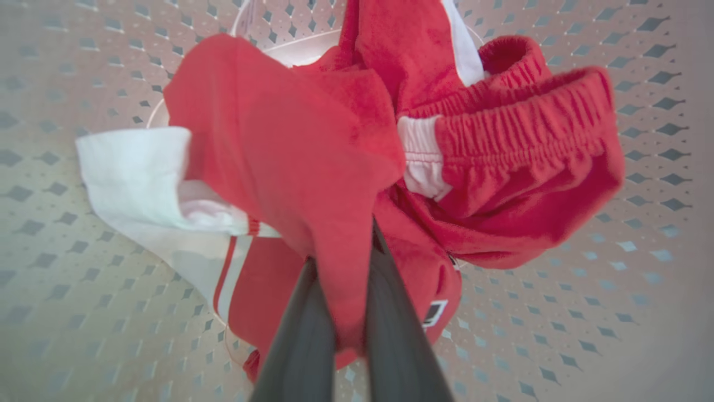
- Which sits closer to the camera, the point at (478, 349) or the point at (159, 81), in this frame?
A. the point at (159, 81)
B. the point at (478, 349)
- A
- Can you tell how far the point at (164, 268) is from the camera?
A. 78.4 cm
B. 14.4 cm
C. 25.3 cm
D. 44.6 cm
- B
- Of the two, the point at (232, 15) and the point at (119, 372), which is closest to the camera?
A. the point at (119, 372)
B. the point at (232, 15)
- A
- hey which is further back, the point at (601, 340) or the point at (62, 167)
A. the point at (601, 340)
B. the point at (62, 167)
- A
- what is distance between the point at (159, 81) and the point at (232, 15)
A. 3.3 cm
B. 5.1 cm
- B
